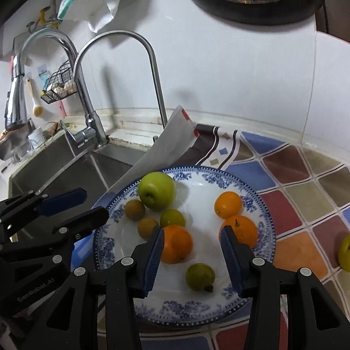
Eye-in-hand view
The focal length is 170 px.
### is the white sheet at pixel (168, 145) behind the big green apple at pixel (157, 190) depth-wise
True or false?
True.

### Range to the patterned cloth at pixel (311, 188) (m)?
0.198 metres.

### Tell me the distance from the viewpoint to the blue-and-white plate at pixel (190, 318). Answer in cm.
10.6 centimetres.

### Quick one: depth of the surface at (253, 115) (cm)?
26.0 centimetres.

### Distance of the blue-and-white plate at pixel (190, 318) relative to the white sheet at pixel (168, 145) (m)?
0.246 metres.

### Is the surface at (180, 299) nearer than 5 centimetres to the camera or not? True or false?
False.

